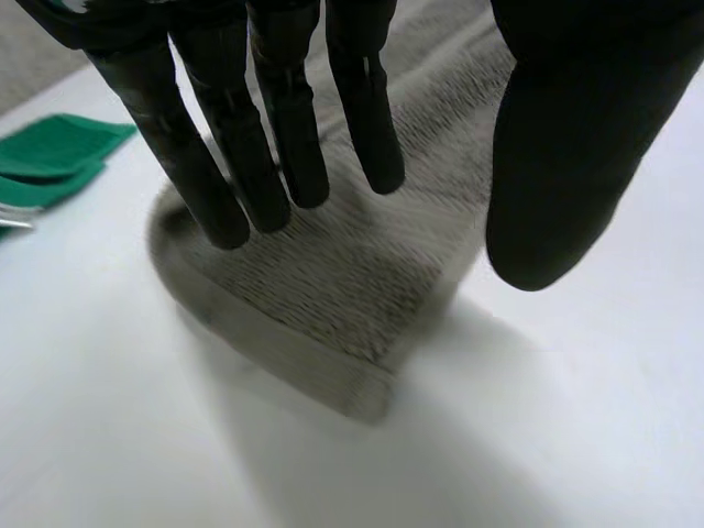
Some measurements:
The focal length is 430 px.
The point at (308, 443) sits 14.5 cm from the camera.
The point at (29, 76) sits 53.4 cm from the camera.
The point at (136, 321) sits 19.9 cm from the camera.
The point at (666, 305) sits 14.0 cm from the camera.
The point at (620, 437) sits 12.1 cm from the camera.
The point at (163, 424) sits 16.1 cm from the camera.
